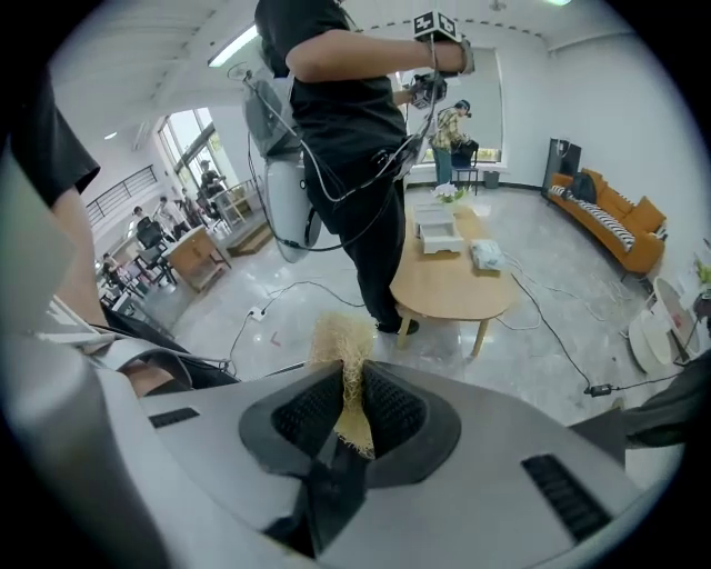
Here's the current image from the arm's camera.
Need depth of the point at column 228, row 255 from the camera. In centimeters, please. Estimated at 248.8 cm.
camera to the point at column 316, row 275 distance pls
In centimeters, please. About 156.9 cm.
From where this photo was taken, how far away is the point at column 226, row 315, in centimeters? 146.0 cm, roughly.
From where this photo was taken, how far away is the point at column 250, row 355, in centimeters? The point at column 250, row 355 sits about 106.0 cm away.
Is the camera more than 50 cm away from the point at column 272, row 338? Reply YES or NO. YES
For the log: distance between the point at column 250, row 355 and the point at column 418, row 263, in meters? About 1.265 m apart.
